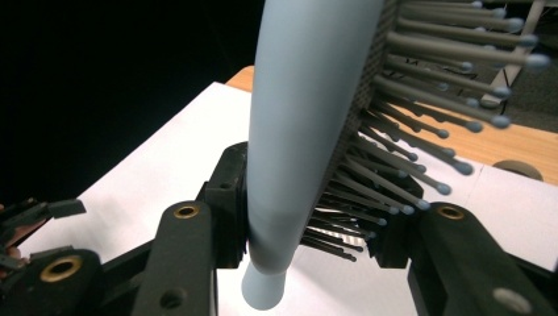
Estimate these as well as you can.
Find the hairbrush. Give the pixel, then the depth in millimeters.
(305,112), 51 mm
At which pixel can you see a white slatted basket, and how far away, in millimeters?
White slatted basket not visible.
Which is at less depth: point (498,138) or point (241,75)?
Point (498,138).
